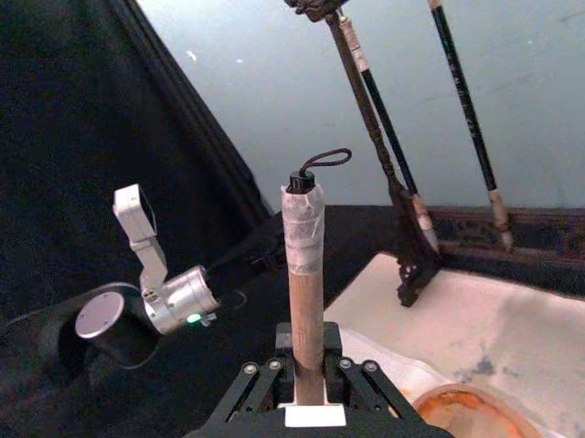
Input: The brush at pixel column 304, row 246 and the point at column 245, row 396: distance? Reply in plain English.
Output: Looks like 2.1 inches.
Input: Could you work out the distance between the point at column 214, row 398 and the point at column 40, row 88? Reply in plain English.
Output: approx 31.5 inches
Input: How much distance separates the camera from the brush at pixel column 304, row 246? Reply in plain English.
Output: The brush at pixel column 304, row 246 sits about 4.5 inches away.
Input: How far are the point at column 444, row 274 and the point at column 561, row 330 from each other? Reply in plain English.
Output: They're about 5.7 inches apart.
